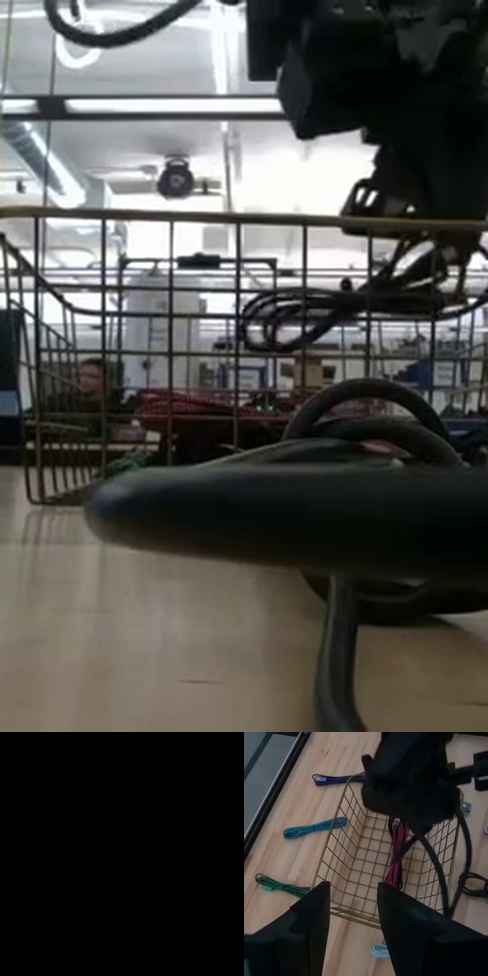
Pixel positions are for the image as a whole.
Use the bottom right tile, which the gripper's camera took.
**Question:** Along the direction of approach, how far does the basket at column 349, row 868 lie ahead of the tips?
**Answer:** Roughly 37.5cm.

